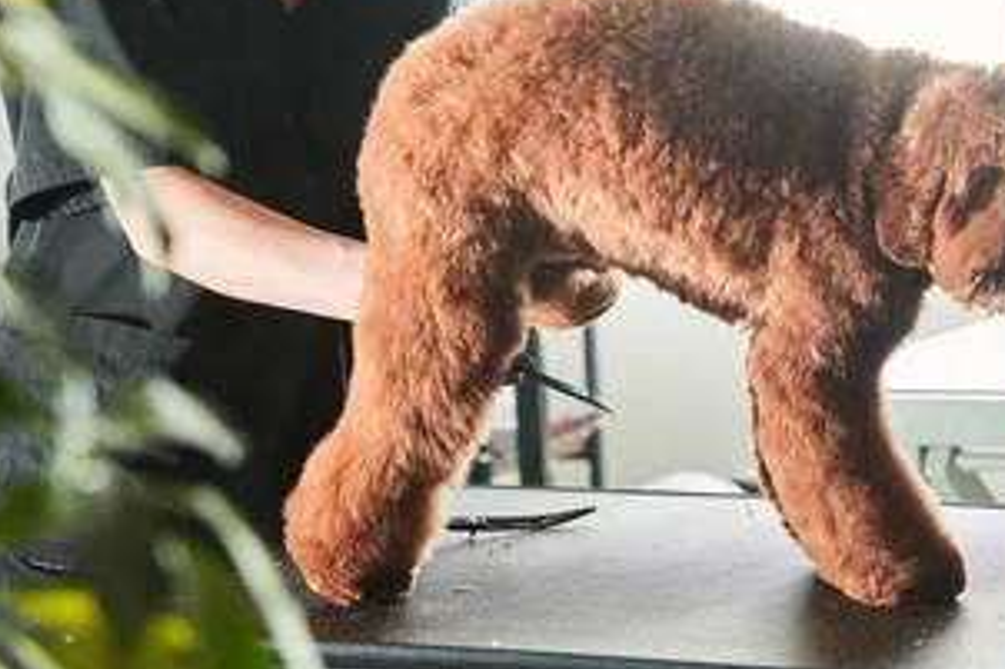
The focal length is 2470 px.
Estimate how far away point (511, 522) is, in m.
1.540
